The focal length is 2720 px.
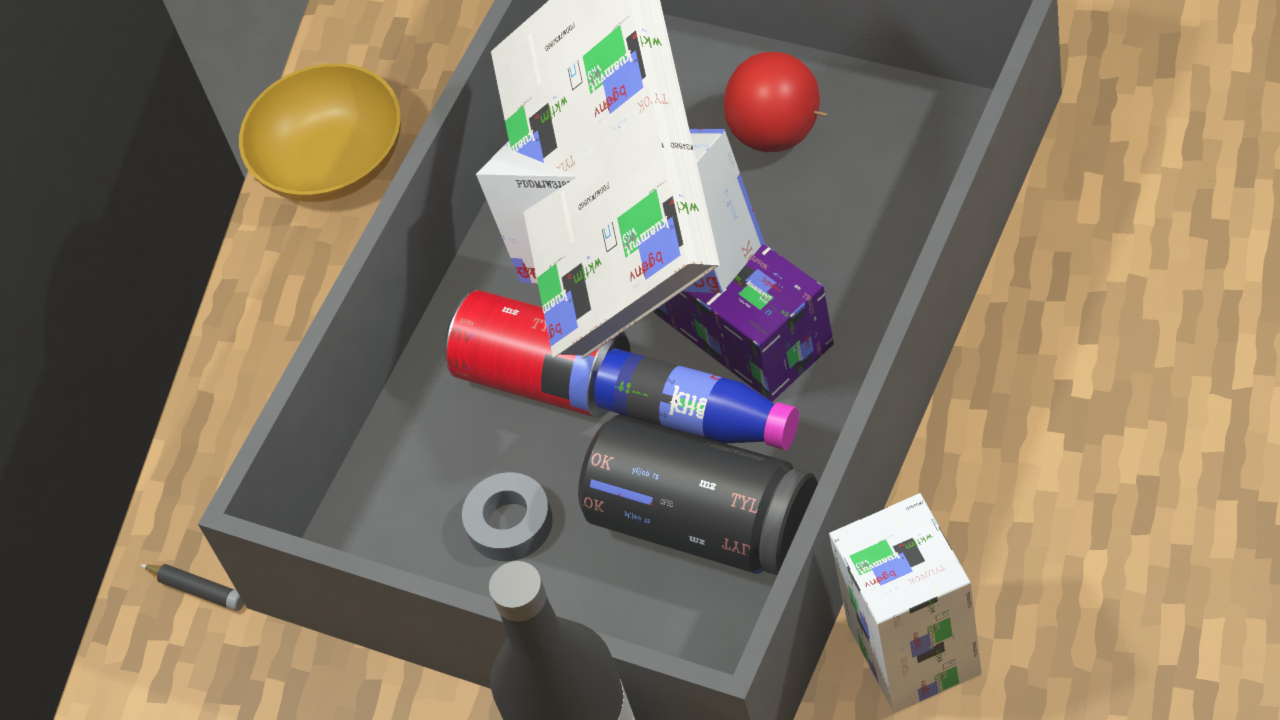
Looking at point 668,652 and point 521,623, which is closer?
point 521,623

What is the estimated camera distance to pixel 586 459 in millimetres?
1861

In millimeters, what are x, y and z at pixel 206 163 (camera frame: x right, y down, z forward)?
(-417, -189, 2620)

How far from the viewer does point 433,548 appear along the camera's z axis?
1927 mm

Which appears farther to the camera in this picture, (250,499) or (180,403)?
(180,403)

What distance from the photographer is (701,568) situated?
6.181 ft

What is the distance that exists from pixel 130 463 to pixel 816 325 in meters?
0.841

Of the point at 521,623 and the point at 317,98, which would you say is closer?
the point at 521,623

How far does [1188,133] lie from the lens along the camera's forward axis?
6.646 feet

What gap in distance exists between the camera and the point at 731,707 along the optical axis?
1.713 meters

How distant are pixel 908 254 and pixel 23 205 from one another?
0.759 m

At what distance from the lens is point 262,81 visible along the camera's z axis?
3448mm

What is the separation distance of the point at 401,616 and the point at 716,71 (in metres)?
0.549

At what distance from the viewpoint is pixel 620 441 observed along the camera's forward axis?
1.857 metres

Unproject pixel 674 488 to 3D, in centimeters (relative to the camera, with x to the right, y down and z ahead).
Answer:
(2.3, 8.7, 183.4)

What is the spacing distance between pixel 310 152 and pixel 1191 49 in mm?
687

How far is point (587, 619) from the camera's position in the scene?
6.155 ft
